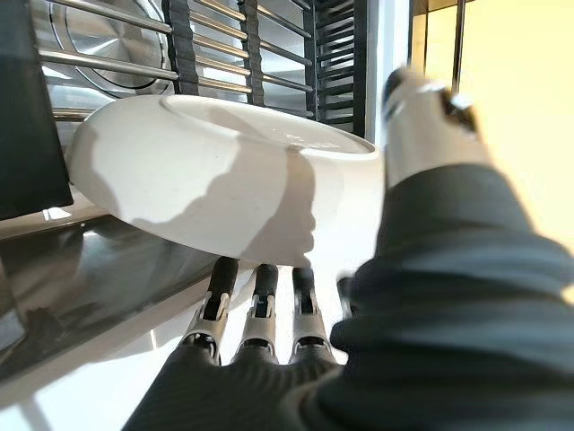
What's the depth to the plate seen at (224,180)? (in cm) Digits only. 8.0
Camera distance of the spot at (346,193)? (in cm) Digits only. 8.9
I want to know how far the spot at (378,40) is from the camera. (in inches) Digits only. 11.3
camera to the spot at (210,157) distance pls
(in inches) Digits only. 3.2
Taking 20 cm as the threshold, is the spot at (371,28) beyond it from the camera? Yes.
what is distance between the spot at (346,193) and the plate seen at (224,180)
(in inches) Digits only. 1.5
